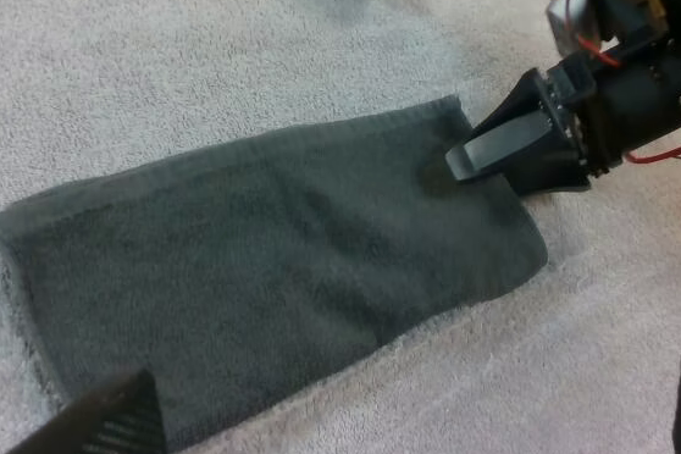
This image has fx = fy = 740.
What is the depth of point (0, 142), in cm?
36.0
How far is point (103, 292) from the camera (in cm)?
33.4
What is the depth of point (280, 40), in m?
0.46
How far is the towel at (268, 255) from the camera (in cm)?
38.7
